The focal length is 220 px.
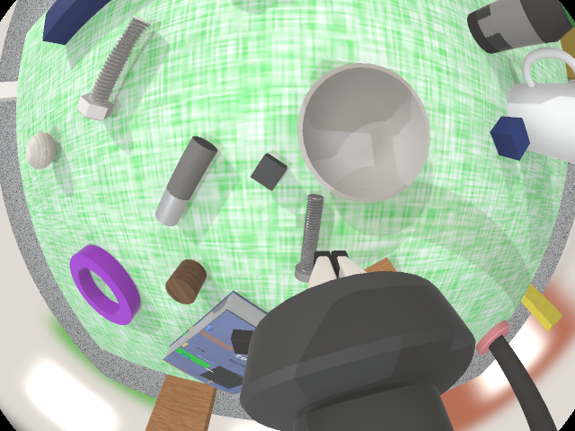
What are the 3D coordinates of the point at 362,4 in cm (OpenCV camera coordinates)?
(5.8, -16.2, 10.1)

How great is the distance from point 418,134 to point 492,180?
12.7 centimetres

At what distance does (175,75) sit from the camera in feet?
0.412

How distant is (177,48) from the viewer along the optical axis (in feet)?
0.382

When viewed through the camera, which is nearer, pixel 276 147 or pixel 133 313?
pixel 276 147

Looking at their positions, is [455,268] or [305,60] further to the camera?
[455,268]

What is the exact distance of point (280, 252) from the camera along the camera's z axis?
179 mm

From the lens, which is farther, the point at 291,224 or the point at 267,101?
the point at 291,224

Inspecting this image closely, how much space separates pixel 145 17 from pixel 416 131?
242 mm

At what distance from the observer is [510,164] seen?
0.458ft

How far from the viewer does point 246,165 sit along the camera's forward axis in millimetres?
152

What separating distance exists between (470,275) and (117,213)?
402 mm

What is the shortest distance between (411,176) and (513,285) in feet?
1.127

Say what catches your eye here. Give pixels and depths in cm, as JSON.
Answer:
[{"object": "bowl", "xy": [363, 132], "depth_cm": 13.8}, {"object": "cylinder", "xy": [186, 282], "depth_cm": 15.8}, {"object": "battery", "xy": [185, 180], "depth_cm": 13.6}, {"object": "bolt", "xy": [310, 237], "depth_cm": 15.8}, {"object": "book", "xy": [215, 344], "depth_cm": 19.2}, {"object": "block", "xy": [269, 171], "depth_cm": 13.7}]

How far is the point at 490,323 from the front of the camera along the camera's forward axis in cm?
23.9

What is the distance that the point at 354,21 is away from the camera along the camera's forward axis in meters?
0.109

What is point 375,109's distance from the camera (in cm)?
13.1

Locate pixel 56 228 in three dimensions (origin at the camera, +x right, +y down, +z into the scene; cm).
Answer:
(-33.1, 1.9, 18.0)
